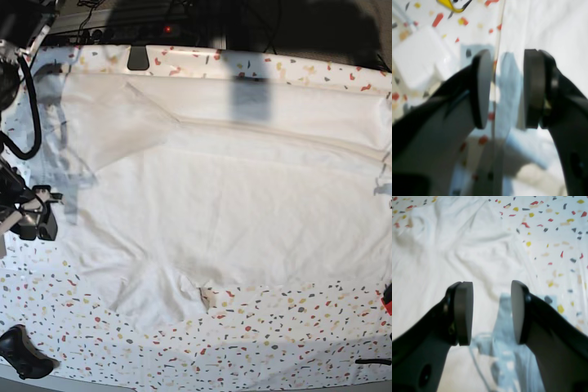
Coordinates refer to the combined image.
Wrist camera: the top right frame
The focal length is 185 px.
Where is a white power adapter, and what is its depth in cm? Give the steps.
Position in the image: (422, 57)
Edge pixels: (401, 77), (446, 43)
Size in pixels = sqrt((446 - 401)^2 + (77 - 43)^2) = 56 px
Real size: about 5.6 cm
Distance = focal length * real size / size in pixels = 185 * 5.6 / 56 = 18.5 cm
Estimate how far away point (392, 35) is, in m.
0.232
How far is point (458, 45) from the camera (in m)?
0.220
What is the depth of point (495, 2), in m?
0.225
